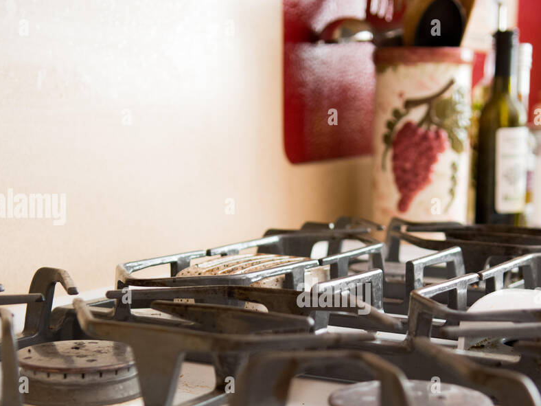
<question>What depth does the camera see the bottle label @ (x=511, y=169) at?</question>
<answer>It's about 162.5 centimeters away.</answer>
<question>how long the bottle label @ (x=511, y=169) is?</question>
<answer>10.2 centimeters, roughly.</answer>
